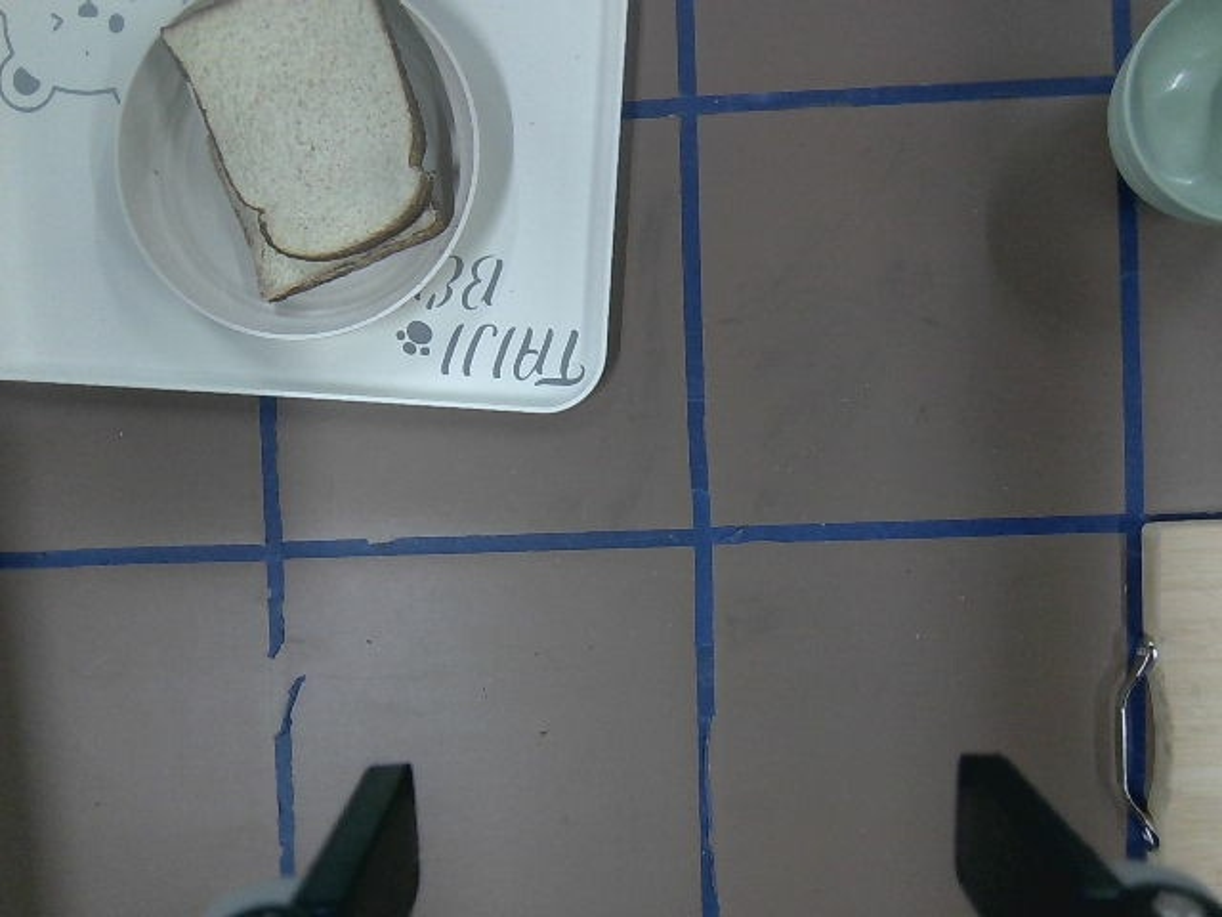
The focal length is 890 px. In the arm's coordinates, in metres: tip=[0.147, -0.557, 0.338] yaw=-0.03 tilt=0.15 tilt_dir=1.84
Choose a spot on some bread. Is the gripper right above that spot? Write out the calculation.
Bread: pixel (298, 81)
Going straight down, the gripper lands at: (665, 578)
Gap right in the image ≈ -0.181 m
Gap up in the image ≈ 0.261 m
Image right, in the arm's axes = (cos(yaw), sin(yaw)) = (cos(-0.03), sin(-0.03)) = (1.000, -0.030)
Image up, in the arm's axes = (-sin(yaw), cos(yaw)) = (0.030, 1.000)
Move = gap right * image right + gap up * image up = -0.181 * (1.000, -0.030) + 0.261 * (0.030, 1.000) = (-0.173, 0.266) m
Goal = tip + move = (0.147, -0.557) + (-0.173, 0.266) = (-0.026, -0.291) m
Length of the move = sqrt((-0.173)^2 + 0.266^2) = 0.317 m
Lined up (within 0.02 m)? 0.317 >= 0.02, so no
